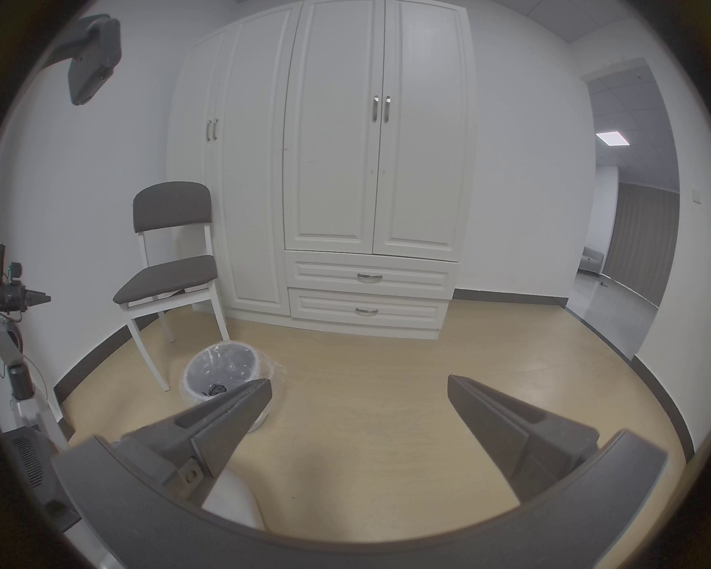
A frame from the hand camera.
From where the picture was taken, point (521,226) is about 115.9 centimetres away.
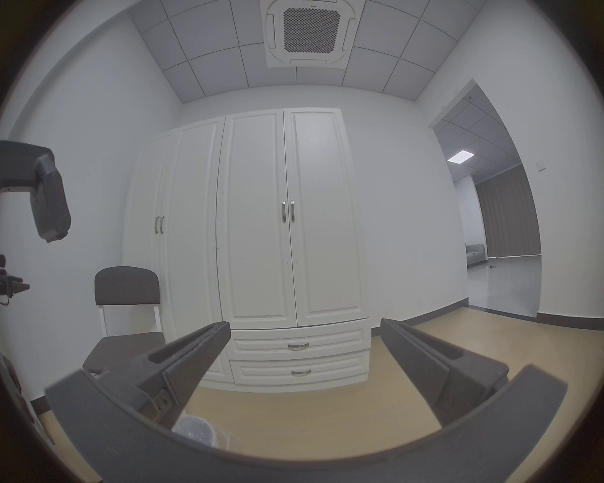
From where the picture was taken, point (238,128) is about 88.0 centimetres away.
